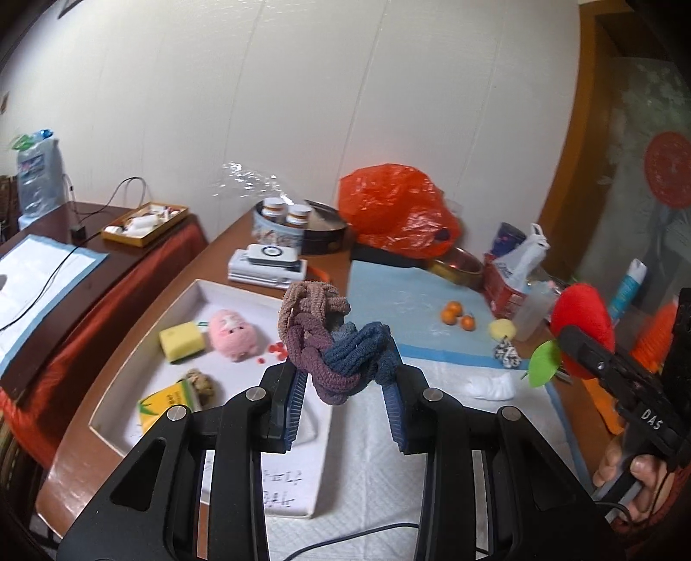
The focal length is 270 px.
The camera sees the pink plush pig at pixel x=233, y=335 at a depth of 327 millimetres.
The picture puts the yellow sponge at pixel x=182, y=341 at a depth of 301 millimetres.
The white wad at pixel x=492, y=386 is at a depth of 371 millimetres.
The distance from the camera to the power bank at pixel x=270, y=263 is 484 millimetres.
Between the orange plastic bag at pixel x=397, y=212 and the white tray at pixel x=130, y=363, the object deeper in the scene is the orange plastic bag.
